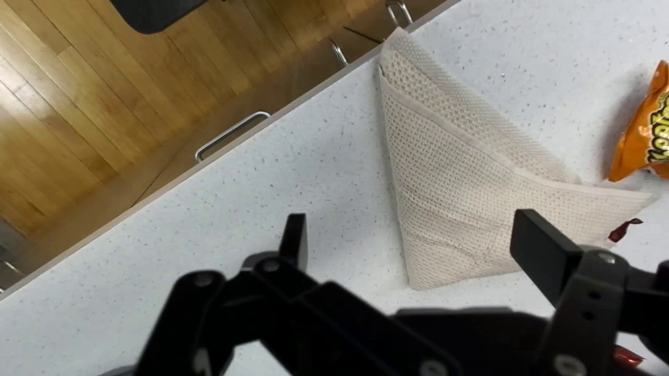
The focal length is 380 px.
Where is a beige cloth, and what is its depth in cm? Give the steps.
Location: (474, 171)
Endpoints: (410, 286), (515, 127)
Apparent span = √((515 − 410)² + (286 − 127)²) = 191 px
Physical span ≈ 19.3 cm
Distance = focal length × physical span / apparent span = 380 × 19.3 / 191 = 38.4 cm
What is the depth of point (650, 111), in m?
0.322
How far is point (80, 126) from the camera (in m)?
1.154
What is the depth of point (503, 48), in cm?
32.2
